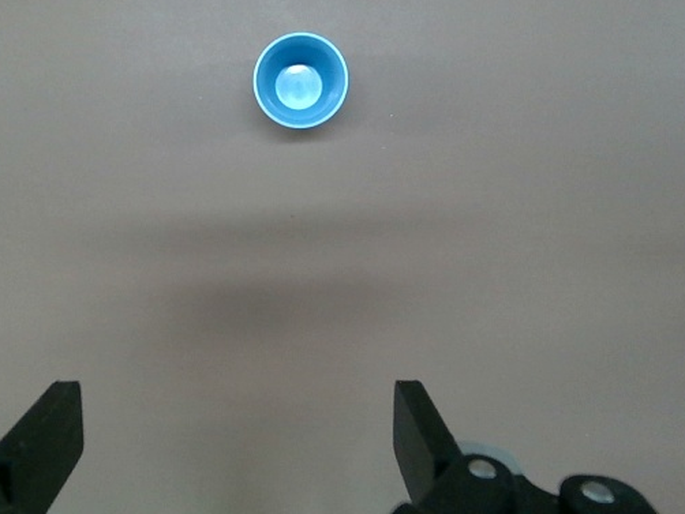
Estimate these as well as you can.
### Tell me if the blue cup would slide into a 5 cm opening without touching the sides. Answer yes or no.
No

